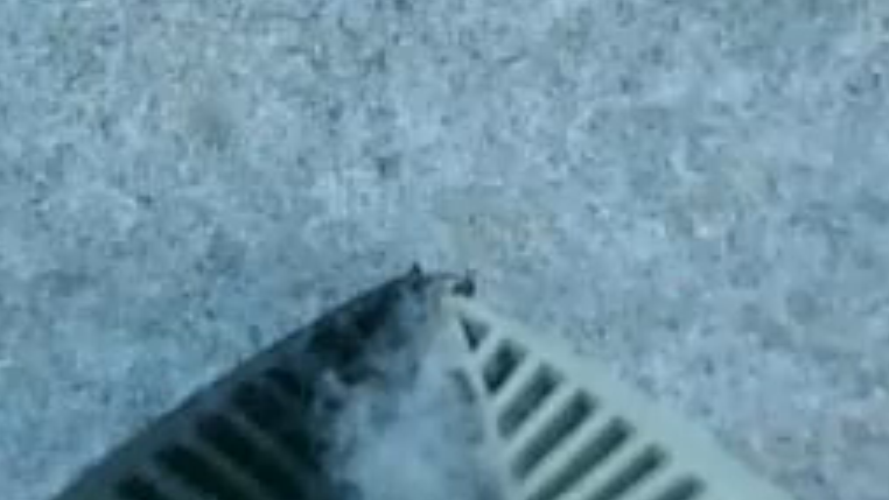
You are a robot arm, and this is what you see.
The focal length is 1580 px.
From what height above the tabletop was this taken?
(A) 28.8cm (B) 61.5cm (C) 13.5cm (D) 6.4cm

C

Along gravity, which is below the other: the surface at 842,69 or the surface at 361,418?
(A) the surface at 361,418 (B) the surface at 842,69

B

